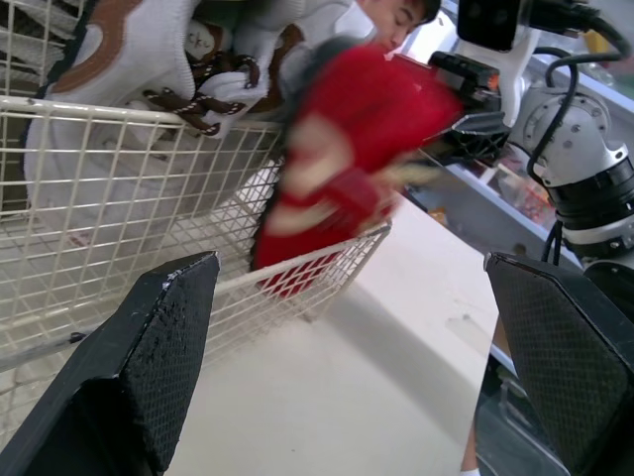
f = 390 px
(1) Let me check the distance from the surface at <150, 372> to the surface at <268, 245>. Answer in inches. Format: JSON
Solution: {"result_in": 6.4}
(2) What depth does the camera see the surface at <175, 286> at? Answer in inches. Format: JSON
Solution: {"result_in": 2.9}
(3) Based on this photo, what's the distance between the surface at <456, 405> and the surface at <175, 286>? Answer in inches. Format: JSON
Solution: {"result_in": 13.2}
